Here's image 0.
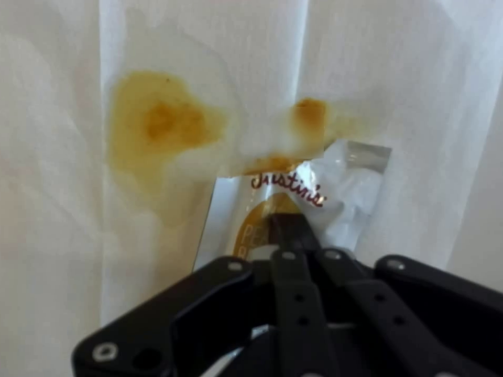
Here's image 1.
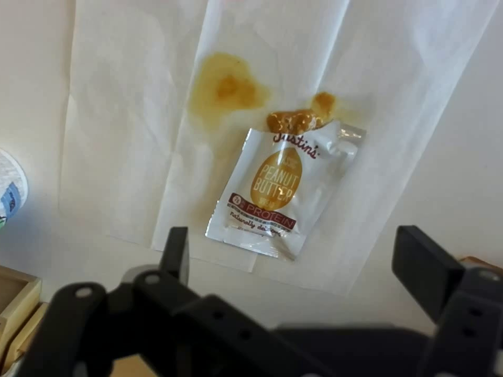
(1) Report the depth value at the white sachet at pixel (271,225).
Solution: 28.9cm
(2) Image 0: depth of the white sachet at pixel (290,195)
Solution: 16.6cm
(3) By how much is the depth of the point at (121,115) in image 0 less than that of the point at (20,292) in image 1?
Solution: 14.2cm
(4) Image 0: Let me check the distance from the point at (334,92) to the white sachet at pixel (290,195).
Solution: 4.7cm
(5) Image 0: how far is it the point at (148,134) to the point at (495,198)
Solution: 15.8cm
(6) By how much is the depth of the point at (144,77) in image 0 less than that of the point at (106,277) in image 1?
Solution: 16.5cm
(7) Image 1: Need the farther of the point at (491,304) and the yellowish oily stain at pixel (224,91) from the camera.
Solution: the yellowish oily stain at pixel (224,91)
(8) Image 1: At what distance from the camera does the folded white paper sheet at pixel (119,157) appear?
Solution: 28.1cm
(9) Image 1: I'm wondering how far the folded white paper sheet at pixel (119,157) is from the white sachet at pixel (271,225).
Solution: 12.5cm
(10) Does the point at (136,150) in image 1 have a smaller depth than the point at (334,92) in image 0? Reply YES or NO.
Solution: NO
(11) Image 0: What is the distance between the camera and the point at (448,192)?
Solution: 18.0cm
